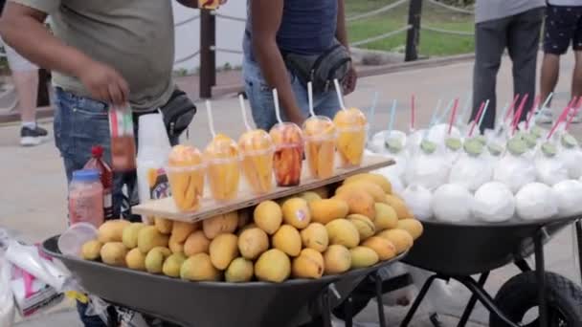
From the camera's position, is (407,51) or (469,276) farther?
(407,51)

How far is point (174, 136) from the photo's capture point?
10.0 ft

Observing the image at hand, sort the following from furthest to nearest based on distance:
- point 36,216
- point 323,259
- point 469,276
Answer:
point 36,216 → point 469,276 → point 323,259

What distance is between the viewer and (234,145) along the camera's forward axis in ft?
7.59

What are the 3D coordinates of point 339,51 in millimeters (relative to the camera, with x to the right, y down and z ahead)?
(189, -439, 3510)

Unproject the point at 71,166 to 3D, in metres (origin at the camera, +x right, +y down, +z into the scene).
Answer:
(-0.72, 0.01, 2.94)

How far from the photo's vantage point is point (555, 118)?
7922mm

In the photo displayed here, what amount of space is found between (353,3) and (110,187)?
61.4 feet

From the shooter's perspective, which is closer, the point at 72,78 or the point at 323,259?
the point at 323,259

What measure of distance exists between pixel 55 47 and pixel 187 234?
26.4 inches

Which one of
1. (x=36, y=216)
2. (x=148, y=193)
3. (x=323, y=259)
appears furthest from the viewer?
(x=36, y=216)

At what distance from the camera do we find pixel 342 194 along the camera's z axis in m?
2.45

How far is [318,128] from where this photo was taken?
2.52 meters

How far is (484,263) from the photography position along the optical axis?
2984mm

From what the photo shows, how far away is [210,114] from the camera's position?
96.3 inches

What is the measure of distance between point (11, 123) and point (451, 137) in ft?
19.3

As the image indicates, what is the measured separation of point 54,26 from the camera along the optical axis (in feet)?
9.54

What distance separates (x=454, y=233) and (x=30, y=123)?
201 inches

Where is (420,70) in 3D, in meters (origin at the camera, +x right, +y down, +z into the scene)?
(1.68, -1.21, 11.61)

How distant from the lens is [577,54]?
6.98 metres

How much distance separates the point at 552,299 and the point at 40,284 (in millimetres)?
1720

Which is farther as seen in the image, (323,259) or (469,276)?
(469,276)

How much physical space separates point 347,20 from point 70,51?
416 inches
